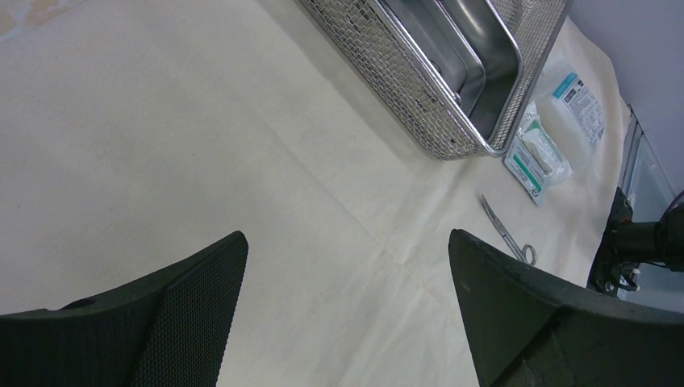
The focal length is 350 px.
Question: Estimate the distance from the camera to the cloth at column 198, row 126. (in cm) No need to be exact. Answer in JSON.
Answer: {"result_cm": 24}

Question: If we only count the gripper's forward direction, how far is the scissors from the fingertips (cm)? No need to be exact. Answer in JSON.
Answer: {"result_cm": 16}

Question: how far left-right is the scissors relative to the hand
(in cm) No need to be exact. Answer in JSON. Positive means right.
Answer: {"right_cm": 18}

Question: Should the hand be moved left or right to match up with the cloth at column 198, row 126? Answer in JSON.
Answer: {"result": "left"}

